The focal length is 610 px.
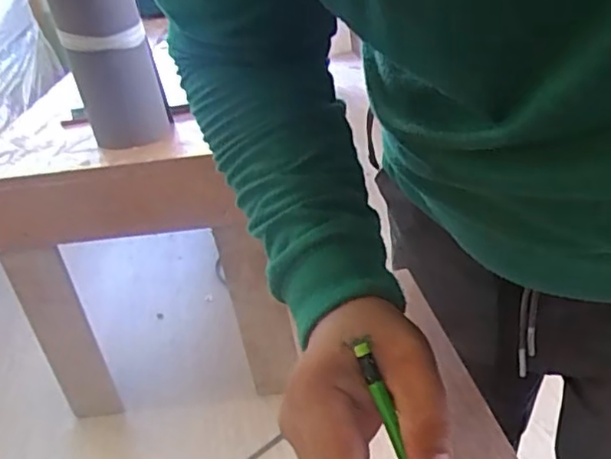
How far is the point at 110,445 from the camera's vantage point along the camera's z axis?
1.441 m

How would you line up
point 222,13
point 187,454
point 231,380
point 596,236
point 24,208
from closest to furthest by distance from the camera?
point 596,236 → point 222,13 → point 24,208 → point 187,454 → point 231,380

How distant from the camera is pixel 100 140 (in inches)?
49.83

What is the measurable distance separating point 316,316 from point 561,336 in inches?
11.31

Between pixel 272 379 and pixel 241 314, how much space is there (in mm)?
203

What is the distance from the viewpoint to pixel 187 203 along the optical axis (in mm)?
1221

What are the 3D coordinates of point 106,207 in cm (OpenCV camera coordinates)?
(-39.1, -3.9, 123.8)

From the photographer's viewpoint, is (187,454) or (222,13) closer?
(222,13)

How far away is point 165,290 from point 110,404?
48.5 centimetres

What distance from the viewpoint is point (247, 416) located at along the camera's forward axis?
4.733 ft

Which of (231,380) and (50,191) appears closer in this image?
(50,191)

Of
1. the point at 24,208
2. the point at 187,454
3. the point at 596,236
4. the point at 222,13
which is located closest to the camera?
the point at 596,236

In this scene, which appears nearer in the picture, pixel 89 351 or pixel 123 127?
pixel 123 127

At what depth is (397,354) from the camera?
27.9cm

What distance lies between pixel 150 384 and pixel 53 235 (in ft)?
1.800

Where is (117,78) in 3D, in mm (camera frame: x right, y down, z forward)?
(-360, -286, 1235)

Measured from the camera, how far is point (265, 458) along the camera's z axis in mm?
1305

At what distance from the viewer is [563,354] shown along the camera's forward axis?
0.524m

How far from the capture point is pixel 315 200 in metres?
0.362

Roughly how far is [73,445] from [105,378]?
174 millimetres

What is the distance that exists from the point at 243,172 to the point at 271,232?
0.164ft

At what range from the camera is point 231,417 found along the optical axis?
1.440m

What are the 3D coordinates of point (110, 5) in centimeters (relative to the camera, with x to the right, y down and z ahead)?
(-34.4, -39.3, 115.1)
